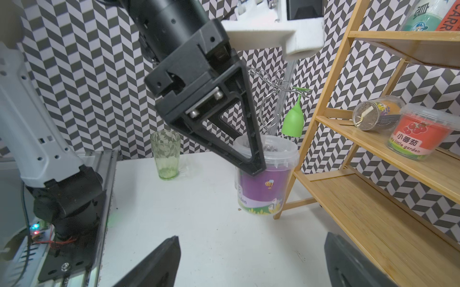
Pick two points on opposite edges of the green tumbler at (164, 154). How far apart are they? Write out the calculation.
Physical size ≈ 7.6 cm
Edge pixels: (153, 154), (179, 154)
Size in the image = 179 - 153 = 26 px
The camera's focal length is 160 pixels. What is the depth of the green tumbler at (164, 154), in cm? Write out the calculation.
Depth = focal length × physical size / size in the image = 160 × 7.6 / 26 = 46.8 cm
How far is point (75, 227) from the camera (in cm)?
33.0
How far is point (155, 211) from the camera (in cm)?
42.4
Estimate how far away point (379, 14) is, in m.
0.477
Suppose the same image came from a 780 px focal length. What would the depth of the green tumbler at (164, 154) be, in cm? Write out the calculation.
Depth = focal length × physical size / size in the image = 780 × 7.6 / 26 = 228.0 cm
